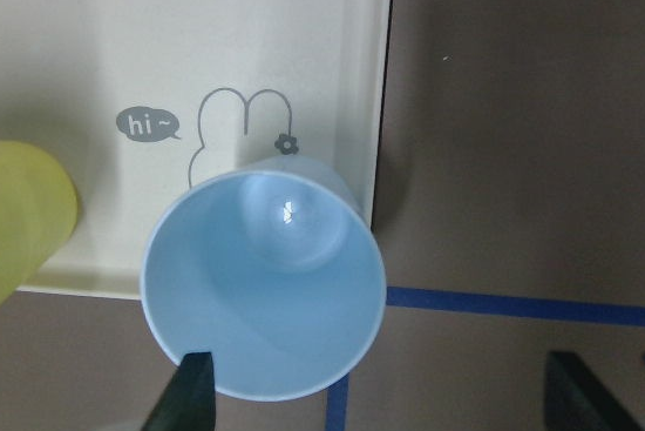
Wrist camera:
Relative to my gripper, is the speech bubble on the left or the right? Left, no doubt.
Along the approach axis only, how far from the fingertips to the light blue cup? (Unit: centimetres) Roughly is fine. Around 8cm forward.
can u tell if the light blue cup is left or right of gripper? That's left.
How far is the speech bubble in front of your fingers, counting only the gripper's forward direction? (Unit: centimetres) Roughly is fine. 9cm or so.
